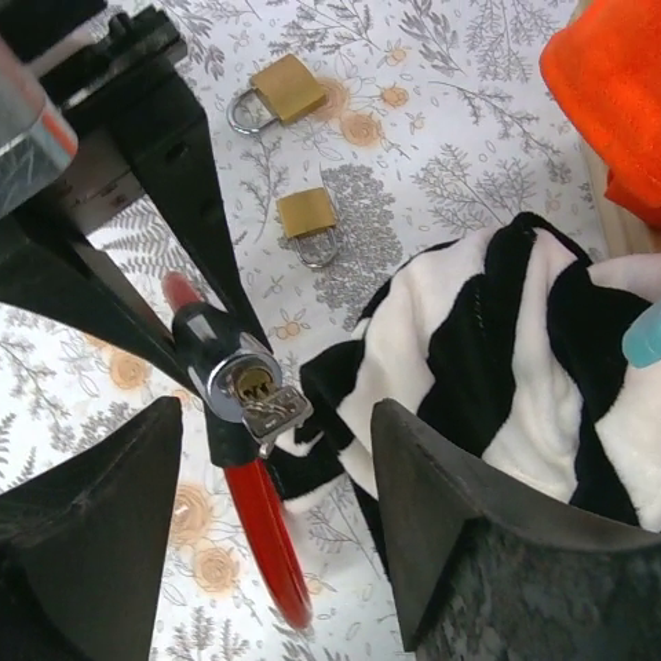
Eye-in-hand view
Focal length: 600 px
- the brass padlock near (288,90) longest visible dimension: 7.2cm.
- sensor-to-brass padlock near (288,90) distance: 45.3cm.
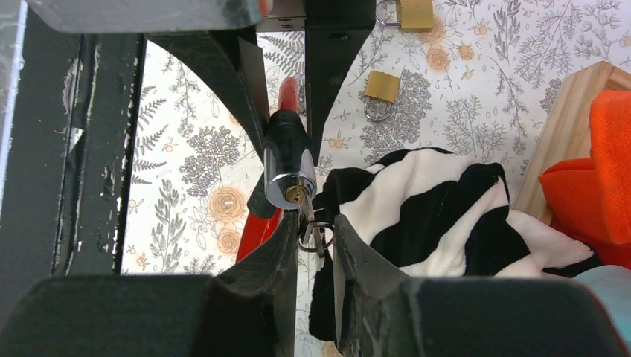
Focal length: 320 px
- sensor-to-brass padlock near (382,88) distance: 37.6cm.
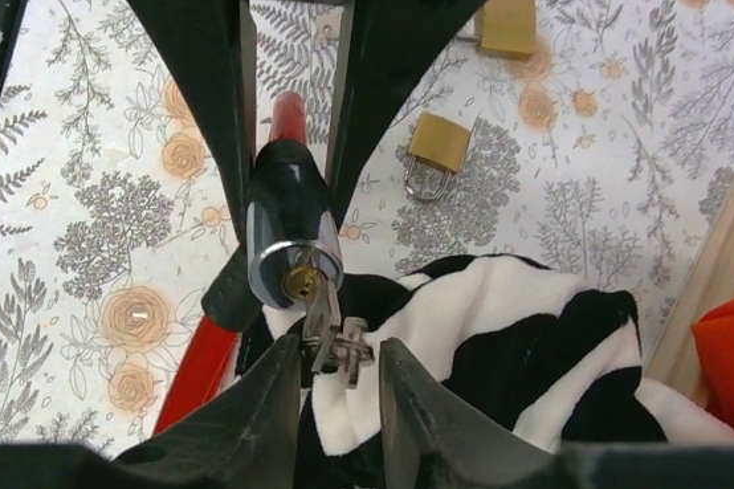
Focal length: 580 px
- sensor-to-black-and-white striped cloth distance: 29.6cm.
